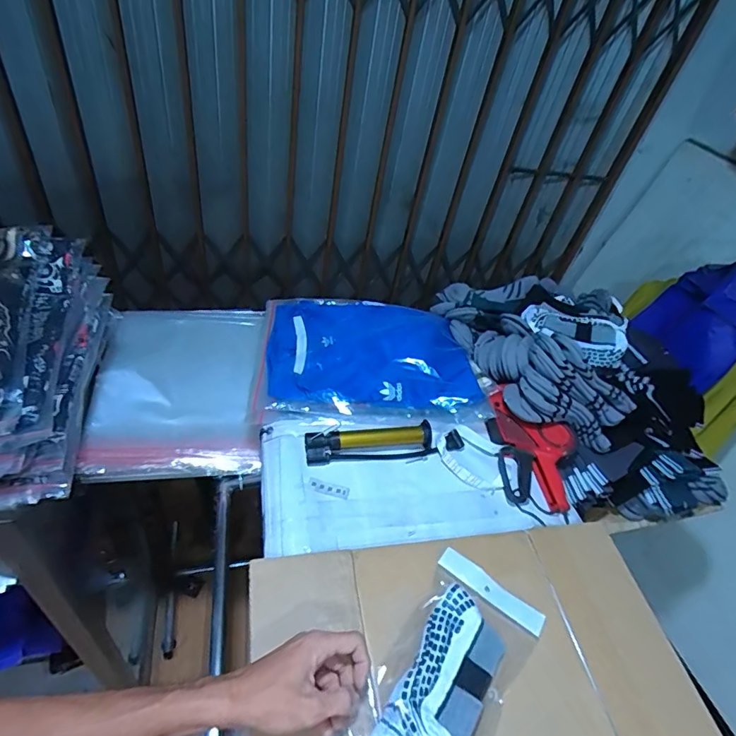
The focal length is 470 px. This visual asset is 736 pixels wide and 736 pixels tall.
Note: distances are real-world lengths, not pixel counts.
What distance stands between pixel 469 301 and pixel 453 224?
3.372ft

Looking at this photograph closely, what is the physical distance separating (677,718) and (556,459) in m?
0.332

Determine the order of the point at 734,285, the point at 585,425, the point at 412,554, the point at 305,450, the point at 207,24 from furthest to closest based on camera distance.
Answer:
the point at 207,24
the point at 734,285
the point at 585,425
the point at 305,450
the point at 412,554

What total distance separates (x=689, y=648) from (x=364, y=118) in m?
1.973

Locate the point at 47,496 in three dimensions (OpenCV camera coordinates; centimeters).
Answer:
(-36.0, 14.5, 52.6)

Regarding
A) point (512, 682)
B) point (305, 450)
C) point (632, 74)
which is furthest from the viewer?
point (632, 74)

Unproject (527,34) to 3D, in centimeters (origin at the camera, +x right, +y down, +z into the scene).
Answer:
(49.6, -103.2, 144.8)

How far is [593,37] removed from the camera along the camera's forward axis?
147.2 centimetres

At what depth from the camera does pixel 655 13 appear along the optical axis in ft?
4.762

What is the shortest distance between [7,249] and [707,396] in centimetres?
154.0

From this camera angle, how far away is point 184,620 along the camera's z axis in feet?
4.187

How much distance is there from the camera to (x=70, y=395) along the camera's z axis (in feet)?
2.020

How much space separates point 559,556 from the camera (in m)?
0.638

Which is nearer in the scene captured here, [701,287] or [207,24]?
[701,287]

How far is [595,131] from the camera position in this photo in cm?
170.4

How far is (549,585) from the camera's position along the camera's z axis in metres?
0.614

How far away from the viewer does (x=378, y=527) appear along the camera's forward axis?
0.646 meters

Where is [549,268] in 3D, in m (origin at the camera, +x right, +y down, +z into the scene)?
(0.802, -0.442, 2.068)

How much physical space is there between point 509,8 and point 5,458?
1.669 m

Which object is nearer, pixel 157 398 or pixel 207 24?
pixel 157 398

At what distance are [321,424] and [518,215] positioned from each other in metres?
1.529

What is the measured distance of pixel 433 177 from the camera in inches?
69.60

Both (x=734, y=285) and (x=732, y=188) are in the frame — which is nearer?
(x=734, y=285)
